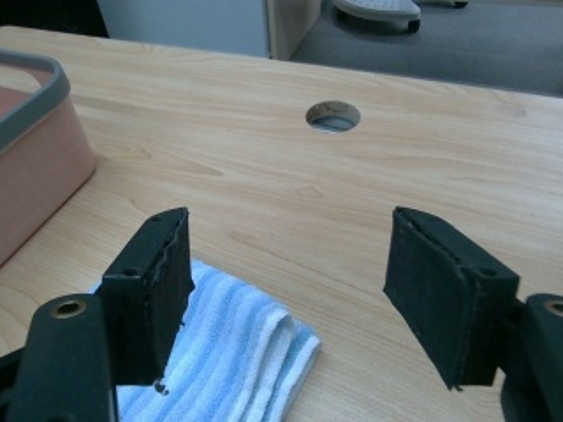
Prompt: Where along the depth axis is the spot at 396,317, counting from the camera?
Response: It's 222 mm away.

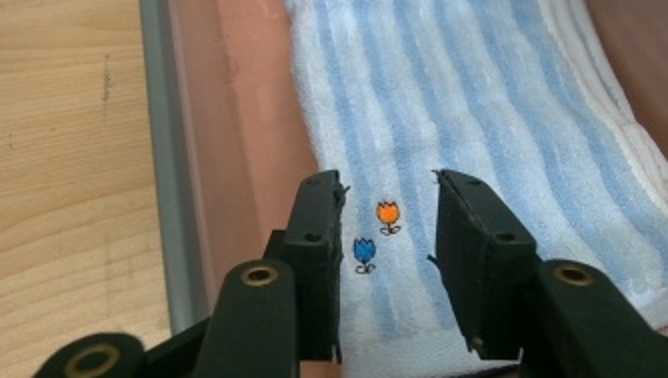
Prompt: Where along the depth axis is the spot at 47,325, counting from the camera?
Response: It's 167 mm away.

